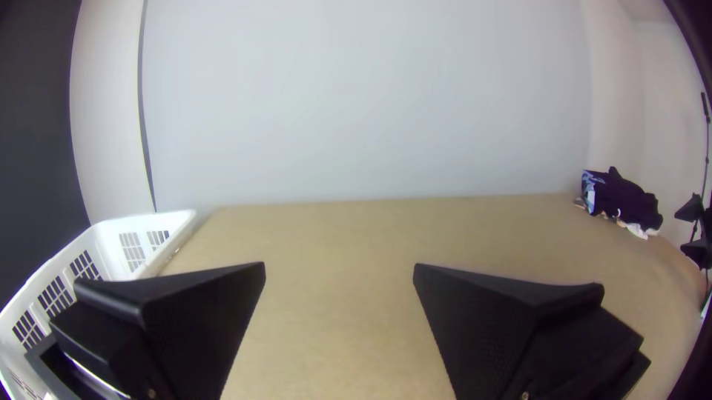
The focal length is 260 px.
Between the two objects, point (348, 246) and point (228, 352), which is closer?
point (228, 352)

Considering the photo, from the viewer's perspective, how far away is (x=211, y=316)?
0.07 metres

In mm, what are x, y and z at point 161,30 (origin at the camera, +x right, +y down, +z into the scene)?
(-595, -587, 551)

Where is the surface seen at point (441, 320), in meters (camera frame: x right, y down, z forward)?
(0.039, 0.043, 0.083)

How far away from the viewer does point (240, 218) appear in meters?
0.49

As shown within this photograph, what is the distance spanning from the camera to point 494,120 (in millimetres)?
677

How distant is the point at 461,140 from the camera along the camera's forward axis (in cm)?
70.8

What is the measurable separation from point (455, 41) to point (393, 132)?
0.35 m

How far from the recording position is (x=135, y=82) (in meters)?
0.61

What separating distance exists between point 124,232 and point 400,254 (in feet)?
2.17

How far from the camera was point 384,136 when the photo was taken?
710mm

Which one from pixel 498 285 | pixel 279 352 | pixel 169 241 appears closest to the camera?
pixel 498 285

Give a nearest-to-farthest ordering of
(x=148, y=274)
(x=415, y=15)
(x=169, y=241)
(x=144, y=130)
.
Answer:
1. (x=148, y=274)
2. (x=169, y=241)
3. (x=415, y=15)
4. (x=144, y=130)

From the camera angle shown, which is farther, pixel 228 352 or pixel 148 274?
pixel 148 274

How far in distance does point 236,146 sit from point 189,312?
745 millimetres

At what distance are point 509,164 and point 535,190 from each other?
19.0 centimetres

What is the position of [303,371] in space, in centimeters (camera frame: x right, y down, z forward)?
(-3.0, 14.4, 18.6)

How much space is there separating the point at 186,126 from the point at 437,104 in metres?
0.78

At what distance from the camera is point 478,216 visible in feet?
1.50

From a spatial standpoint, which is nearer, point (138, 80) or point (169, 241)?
point (169, 241)

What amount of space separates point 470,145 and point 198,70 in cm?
88.1

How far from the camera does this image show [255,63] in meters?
0.62

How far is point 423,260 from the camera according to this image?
339 millimetres
